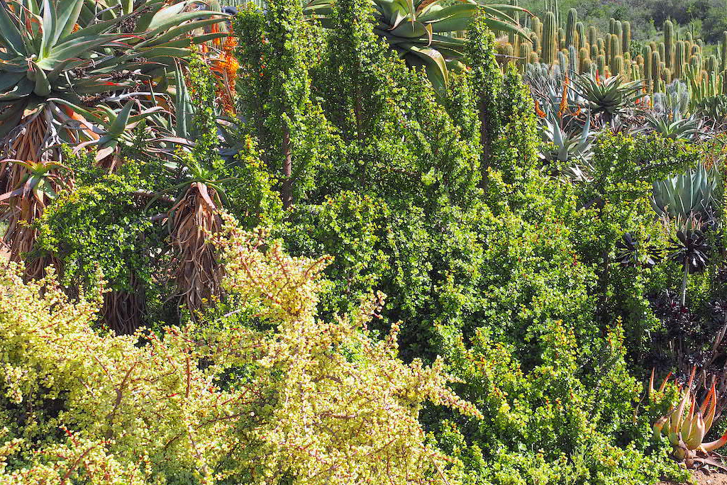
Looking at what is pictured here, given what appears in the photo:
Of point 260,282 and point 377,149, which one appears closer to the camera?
point 260,282

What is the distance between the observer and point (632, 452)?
6273 mm

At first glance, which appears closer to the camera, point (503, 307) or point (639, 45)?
point (503, 307)

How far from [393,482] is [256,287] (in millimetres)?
1300

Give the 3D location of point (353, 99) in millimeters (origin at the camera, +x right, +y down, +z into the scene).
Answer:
(-96, -1377, 7567)

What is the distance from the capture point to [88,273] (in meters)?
6.19

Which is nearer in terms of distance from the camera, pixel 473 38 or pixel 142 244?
pixel 142 244

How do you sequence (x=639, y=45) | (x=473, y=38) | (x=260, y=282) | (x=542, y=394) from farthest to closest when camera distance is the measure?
1. (x=639, y=45)
2. (x=473, y=38)
3. (x=542, y=394)
4. (x=260, y=282)

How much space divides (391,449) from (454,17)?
6.34 metres

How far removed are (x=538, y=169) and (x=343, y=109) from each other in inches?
92.1

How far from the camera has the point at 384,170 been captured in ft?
24.4

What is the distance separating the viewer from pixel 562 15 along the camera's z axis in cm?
3704

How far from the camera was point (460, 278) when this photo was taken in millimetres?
7202

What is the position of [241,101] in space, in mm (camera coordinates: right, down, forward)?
(-1161, -1339, 7473)

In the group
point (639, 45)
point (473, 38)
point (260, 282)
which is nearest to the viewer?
point (260, 282)

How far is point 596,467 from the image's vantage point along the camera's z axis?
6144mm

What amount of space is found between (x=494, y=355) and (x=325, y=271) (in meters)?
1.62

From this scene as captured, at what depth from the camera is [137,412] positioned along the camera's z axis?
13.2 ft

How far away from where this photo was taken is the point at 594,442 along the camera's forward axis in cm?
631

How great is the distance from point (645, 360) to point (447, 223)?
7.47ft

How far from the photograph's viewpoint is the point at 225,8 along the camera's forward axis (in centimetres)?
1035

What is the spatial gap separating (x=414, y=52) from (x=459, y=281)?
3.16 meters

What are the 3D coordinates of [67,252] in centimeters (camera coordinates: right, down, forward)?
(-240, 8, 635)
